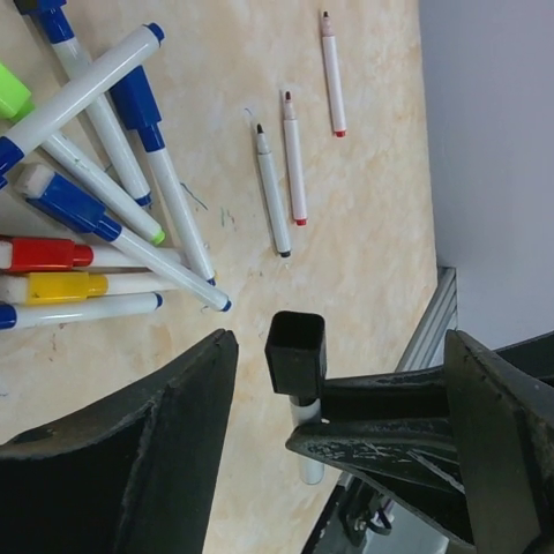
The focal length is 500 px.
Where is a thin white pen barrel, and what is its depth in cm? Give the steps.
Location: (117, 62)
Endpoints: (15, 144), (153, 34)
Apparent size = √((153 - 15)² + (144 - 34)²) = 176 px
True size ≈ 6.5 cm
Distance from the camera = focal length × true size / apparent size = 500 × 6.5 / 176 = 18.5 cm
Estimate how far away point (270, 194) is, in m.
0.312
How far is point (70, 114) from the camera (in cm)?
17.5
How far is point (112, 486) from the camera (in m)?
0.066
